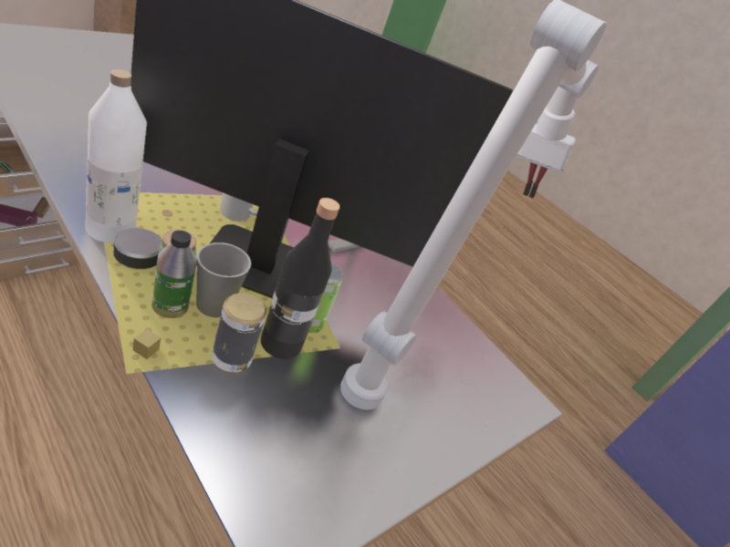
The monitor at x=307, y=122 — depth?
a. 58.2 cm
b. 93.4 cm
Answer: b.
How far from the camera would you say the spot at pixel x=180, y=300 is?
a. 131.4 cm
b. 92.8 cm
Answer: b.
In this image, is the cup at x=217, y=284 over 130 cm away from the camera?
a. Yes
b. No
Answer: b.
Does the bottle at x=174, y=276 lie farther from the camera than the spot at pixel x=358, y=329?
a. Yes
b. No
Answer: b.
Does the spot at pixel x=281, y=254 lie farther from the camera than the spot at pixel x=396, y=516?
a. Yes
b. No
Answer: a.
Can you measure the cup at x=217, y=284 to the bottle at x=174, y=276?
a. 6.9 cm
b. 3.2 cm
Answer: a.
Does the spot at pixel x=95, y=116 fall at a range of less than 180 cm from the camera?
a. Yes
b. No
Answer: a.
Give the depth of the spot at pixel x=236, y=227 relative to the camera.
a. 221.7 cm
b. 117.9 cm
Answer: b.
